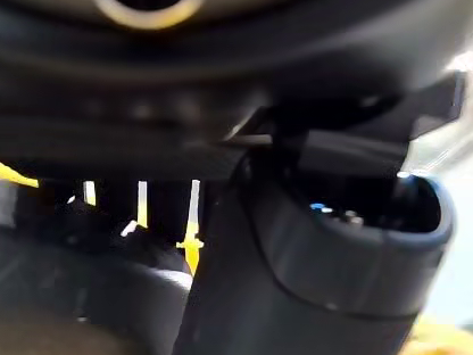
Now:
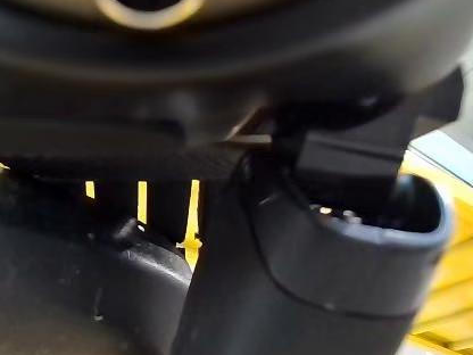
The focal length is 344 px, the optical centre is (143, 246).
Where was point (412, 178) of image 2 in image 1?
on the gripper
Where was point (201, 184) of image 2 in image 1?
on the gripper
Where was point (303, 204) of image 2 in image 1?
on the gripper
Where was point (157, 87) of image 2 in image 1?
on the gripper
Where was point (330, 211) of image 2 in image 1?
on the gripper
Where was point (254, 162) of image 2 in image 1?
on the gripper
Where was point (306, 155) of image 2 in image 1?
on the gripper
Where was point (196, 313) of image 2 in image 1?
on the gripper
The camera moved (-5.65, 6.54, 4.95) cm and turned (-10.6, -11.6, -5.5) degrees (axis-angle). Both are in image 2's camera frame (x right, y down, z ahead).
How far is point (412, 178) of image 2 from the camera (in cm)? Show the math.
In image 1: it moves with the camera, so can't triangulate
Depth ≈ 6.1 cm
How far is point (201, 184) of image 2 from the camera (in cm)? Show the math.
In image 1: it moves with the camera, so can't triangulate
Depth ≈ 9.4 cm
